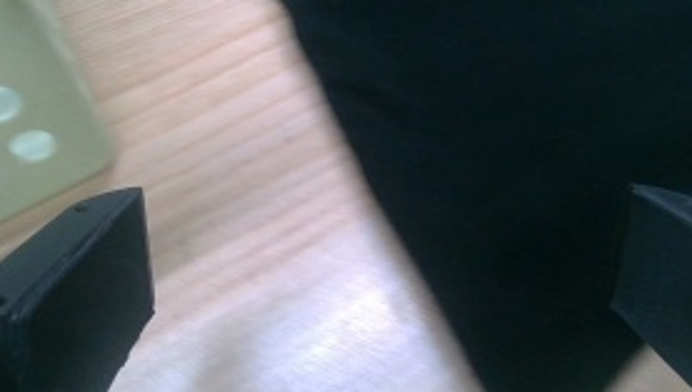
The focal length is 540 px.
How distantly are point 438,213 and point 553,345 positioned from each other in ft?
0.120

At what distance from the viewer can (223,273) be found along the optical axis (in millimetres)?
130

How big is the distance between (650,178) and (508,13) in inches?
2.71

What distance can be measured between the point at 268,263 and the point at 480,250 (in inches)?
1.95

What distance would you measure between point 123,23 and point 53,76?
7.2cm

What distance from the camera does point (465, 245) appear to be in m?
0.119

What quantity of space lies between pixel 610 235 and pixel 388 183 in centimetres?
5.0

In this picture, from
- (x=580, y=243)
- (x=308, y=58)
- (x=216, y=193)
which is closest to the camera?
(x=580, y=243)

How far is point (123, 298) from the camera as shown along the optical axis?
8.0 cm

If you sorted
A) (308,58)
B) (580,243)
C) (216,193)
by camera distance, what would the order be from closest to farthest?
1. (580,243)
2. (216,193)
3. (308,58)

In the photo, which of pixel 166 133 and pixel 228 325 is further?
pixel 166 133

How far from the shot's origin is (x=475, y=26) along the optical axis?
0.166 m

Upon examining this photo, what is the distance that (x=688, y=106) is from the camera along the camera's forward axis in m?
0.140

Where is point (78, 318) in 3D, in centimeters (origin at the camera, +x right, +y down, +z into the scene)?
(-3.4, 1.6, 6.8)

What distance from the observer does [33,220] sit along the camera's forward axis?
0.138 metres

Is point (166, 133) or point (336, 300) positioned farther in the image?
point (166, 133)

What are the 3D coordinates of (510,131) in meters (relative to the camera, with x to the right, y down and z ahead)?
(0.042, -0.017, 0.140)

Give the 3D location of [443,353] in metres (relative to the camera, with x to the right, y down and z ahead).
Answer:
(0.021, 0.033, 0.117)

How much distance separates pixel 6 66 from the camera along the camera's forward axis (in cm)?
10.4

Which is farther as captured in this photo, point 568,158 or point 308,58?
point 308,58

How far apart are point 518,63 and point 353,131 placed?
53 millimetres

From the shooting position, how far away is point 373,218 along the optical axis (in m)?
0.135

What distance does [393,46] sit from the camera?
16.5cm
